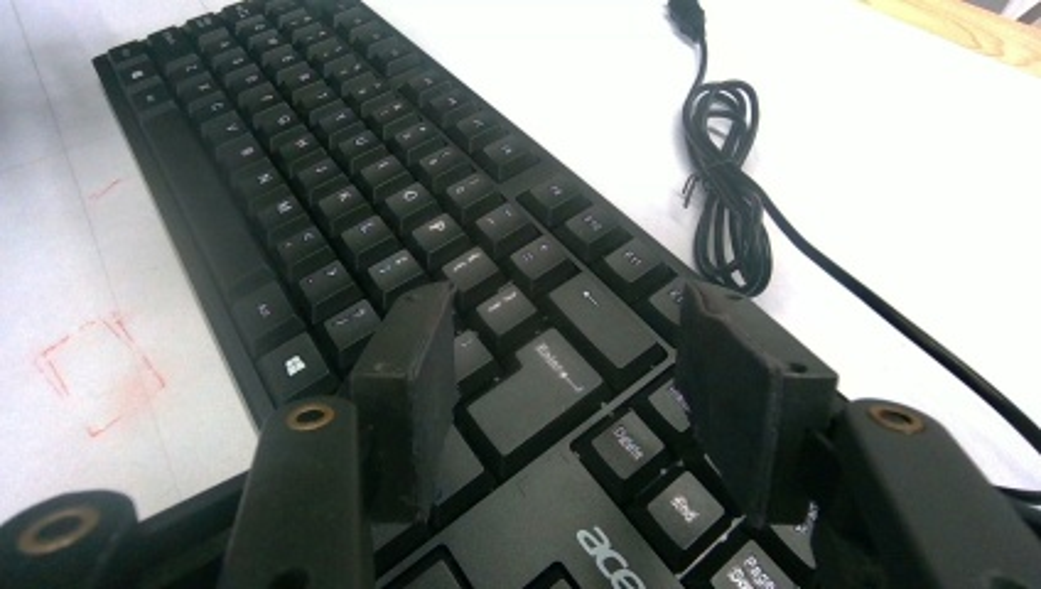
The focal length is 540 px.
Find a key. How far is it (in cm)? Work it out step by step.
Location: (595, 315)
Edges: (568, 282), (641, 371)
Size in pixels = sqrt((641 - 568)^2 + (371 - 282)^2) = 115 px
Real size: about 3.4 cm
Depth = focal length * real size / size in pixels = 540 * 3.4 / 115 = 16.0 cm
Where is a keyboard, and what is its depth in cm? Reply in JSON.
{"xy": [352, 187], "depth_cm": 18.8}
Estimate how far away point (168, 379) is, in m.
0.169
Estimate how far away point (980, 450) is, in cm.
14.9
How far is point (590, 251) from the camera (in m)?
0.166
